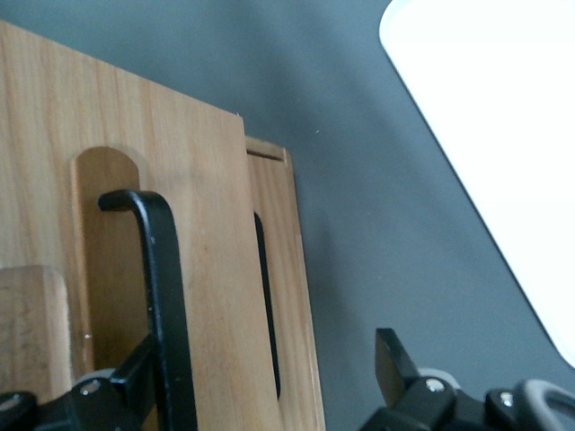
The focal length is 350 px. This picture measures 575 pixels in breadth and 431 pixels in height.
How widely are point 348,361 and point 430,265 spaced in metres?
0.143

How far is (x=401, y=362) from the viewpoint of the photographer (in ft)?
0.360

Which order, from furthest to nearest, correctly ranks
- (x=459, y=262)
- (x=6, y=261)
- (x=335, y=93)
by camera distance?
(x=335, y=93) → (x=459, y=262) → (x=6, y=261)

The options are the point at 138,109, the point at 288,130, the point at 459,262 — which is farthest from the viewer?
the point at 288,130

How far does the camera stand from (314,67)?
401 millimetres

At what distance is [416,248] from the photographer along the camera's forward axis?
345mm

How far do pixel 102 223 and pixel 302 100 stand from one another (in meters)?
0.306

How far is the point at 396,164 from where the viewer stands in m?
0.354

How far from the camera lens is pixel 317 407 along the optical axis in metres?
0.389

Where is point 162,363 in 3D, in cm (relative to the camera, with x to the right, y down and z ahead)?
(-4.7, 5.3, 12.4)

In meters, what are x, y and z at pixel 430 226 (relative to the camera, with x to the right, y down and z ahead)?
(0.136, 0.011, 0.338)

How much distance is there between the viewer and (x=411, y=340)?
34.9 cm

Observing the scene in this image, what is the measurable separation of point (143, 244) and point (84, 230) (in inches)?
1.60

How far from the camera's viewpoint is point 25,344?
13.0 centimetres

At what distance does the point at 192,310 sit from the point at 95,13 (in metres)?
0.693

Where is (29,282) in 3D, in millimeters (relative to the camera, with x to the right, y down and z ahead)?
(-103, 26, 134)

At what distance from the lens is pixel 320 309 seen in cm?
40.3

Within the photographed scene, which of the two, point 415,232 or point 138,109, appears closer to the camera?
point 138,109

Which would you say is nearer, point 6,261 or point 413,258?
point 6,261

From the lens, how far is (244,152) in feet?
0.780

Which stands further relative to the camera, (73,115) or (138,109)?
(138,109)

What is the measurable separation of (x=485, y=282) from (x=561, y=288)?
55 mm

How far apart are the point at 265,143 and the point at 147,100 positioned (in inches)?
7.89
